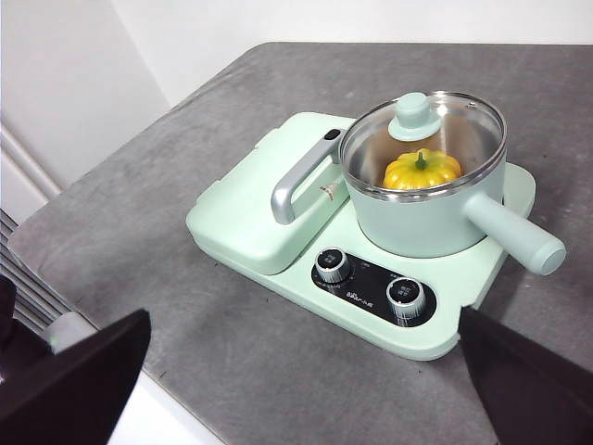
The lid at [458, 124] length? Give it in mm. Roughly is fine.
153 millimetres
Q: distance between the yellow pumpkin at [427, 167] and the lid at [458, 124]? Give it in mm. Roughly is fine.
52 millimetres
